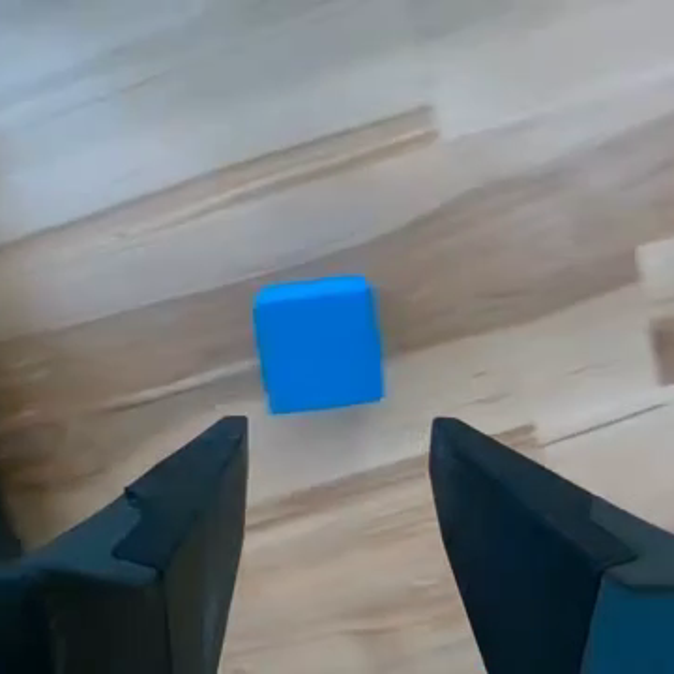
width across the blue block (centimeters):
3.0
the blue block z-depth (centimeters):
15.1
